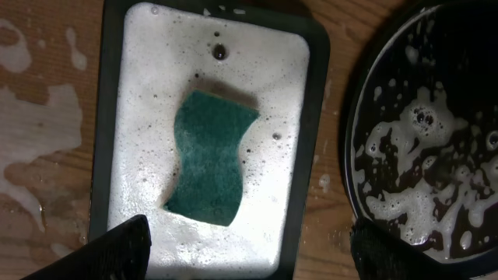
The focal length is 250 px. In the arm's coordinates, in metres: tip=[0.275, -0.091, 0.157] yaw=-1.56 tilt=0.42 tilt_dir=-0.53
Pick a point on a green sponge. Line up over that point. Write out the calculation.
Green sponge: at (212, 155)
Where the gripper would land: (215, 162)
Offset right in the image: about -0.002 m
Offset up in the image: about 0.006 m
Image right, in the arm's axes = (cos(yaw), sin(yaw)) = (cos(-1.56), sin(-1.56)) = (0.011, -1.000)
Image up, in the arm's axes = (-sin(yaw), cos(yaw)) = (1.000, 0.011)
Move = offset right * image right + offset up * image up = -0.002 * (0.011, -1.000) + 0.006 * (1.000, 0.011) = (0.006, 0.002) m
Target = tip + move = (0.275, -0.091) + (0.006, 0.002) = (0.281, -0.089) m
Distance to move = sqrt(0.006^2 + 0.002^2) = 0.006 m
Lined up before the move (within 0.02 m)? 0.006 < 0.02, so yes
